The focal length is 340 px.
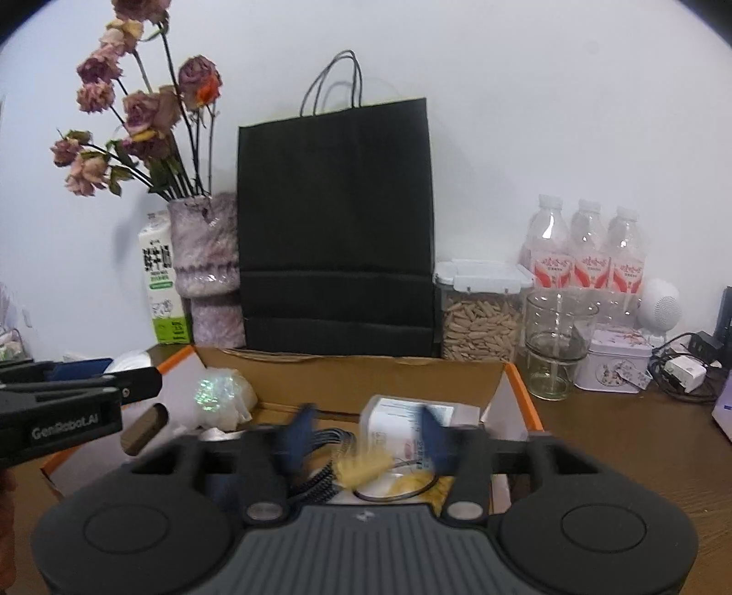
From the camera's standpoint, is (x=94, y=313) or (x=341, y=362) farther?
(x=94, y=313)

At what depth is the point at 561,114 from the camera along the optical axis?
1.163 feet

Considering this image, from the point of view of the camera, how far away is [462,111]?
39.4cm

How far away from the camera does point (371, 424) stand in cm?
23.6

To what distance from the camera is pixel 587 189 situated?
38.5 centimetres

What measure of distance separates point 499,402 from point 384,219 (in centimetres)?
22.9

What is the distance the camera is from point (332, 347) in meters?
0.438

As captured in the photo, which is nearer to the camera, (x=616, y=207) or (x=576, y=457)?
(x=576, y=457)

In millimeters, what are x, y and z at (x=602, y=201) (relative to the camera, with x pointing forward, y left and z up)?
(384, -344, 188)

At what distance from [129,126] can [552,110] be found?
56.8 cm

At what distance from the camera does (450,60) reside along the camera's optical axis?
365 millimetres

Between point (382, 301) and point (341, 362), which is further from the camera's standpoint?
point (382, 301)

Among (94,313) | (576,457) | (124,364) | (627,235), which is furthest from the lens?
(94,313)

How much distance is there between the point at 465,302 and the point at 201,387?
0.300 metres

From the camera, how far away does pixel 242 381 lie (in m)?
0.309

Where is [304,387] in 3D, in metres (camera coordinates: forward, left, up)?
(0.338, 0.064, -0.058)

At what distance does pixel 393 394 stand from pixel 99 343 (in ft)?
3.041

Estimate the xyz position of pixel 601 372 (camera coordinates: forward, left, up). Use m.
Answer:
(0.342, -0.286, -0.052)

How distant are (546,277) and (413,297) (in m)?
0.176

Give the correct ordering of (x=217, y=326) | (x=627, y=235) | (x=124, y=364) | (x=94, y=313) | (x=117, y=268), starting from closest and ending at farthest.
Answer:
(x=124, y=364) < (x=627, y=235) < (x=217, y=326) < (x=117, y=268) < (x=94, y=313)

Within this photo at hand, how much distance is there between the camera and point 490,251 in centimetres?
46.1

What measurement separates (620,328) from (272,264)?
0.479 m

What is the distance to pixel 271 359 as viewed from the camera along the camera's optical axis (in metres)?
0.332
